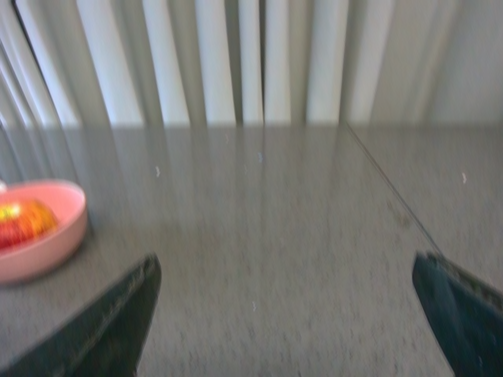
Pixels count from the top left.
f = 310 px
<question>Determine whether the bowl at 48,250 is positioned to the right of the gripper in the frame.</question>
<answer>nope</answer>
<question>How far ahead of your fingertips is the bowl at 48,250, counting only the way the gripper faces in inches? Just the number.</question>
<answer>5.6</answer>
